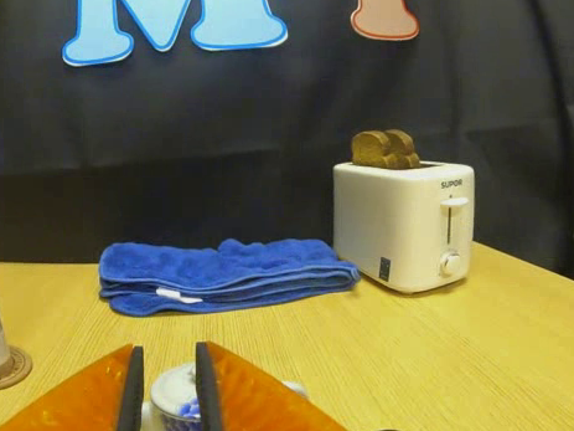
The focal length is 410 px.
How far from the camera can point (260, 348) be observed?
1.202 feet

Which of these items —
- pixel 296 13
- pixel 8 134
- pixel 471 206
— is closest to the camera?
pixel 471 206

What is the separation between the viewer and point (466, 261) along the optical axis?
0.49m

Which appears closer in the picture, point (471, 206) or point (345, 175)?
point (471, 206)

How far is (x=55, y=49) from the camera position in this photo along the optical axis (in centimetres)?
52.5

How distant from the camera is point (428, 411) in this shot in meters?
0.25

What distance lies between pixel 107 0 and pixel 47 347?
61.6 cm

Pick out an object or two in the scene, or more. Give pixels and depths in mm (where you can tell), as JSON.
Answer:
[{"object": "white toaster", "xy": [404, 225], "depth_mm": 470}, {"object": "folded blue towel", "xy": [225, 272], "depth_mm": 511}, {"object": "table", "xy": [485, 368]}]

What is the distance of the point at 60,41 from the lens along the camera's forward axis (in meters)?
0.53

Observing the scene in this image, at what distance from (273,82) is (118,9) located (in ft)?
1.00

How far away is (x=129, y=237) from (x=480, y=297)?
21.62 inches

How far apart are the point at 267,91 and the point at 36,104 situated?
396mm

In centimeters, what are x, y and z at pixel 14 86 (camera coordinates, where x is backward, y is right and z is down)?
(-51.8, -45.1, -24.9)

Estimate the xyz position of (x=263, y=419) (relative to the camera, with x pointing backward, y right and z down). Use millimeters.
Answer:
(-98, -2, 64)

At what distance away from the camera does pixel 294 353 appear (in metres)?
0.36

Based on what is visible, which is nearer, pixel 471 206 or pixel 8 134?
pixel 471 206

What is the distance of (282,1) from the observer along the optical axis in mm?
610

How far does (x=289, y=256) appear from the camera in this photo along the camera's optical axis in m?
0.58
